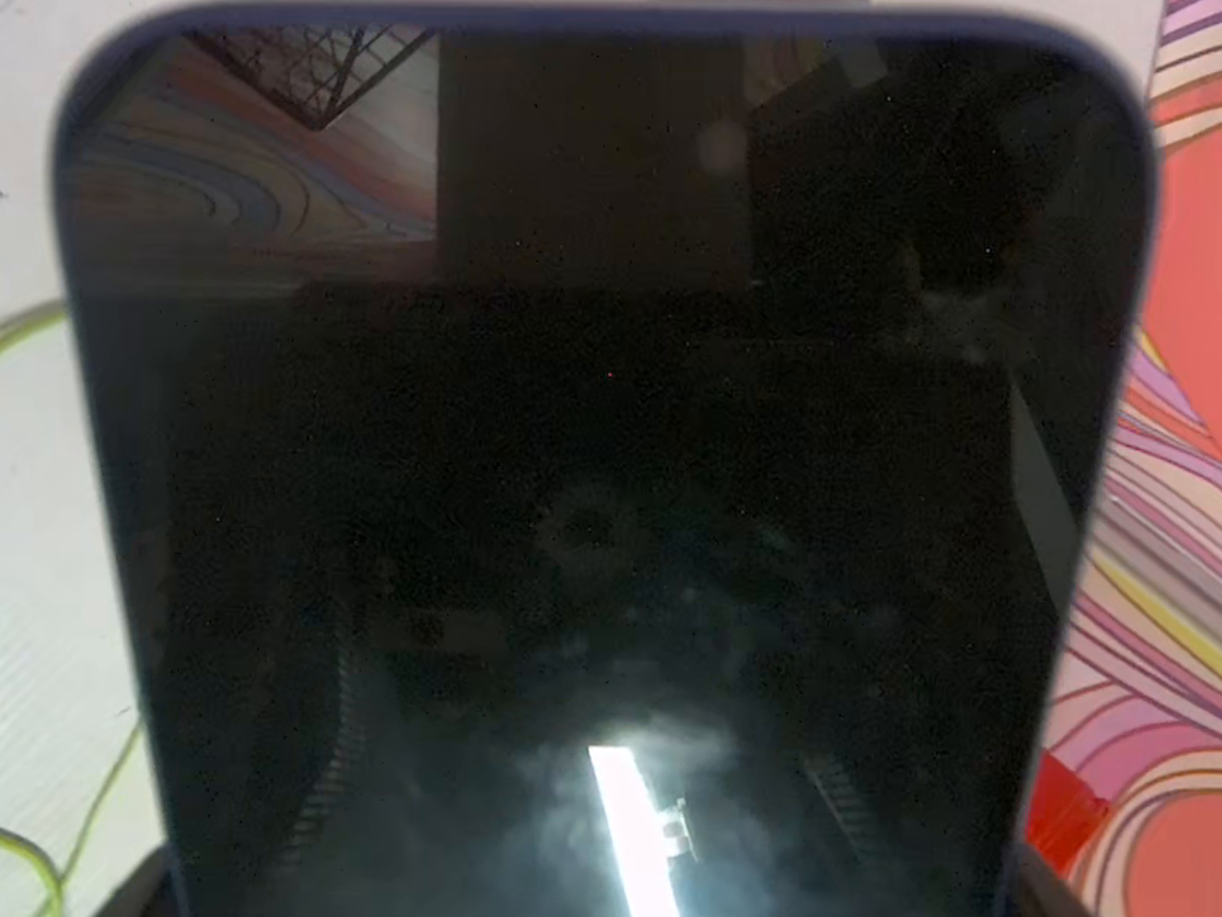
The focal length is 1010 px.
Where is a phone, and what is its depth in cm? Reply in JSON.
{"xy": [599, 333], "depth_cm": 6.9}
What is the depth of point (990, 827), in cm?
8.1
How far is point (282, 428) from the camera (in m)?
0.072
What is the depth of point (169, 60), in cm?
6.2
